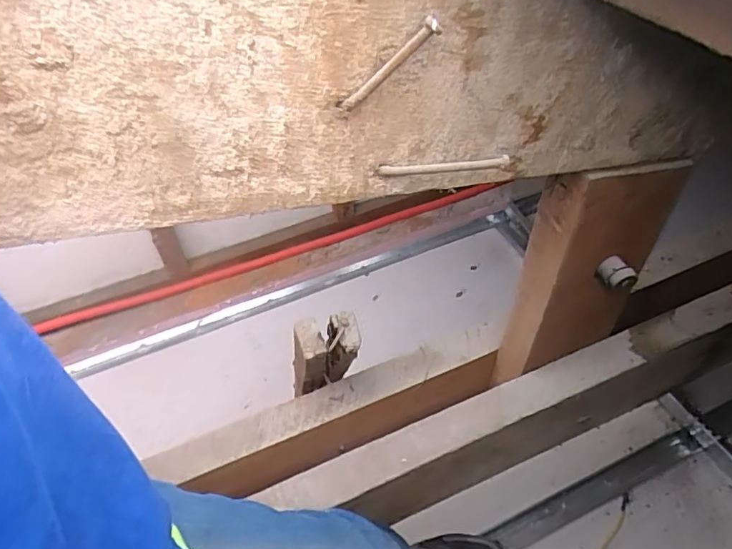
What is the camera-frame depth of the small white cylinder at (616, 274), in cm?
48.6
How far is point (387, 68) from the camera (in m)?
0.264
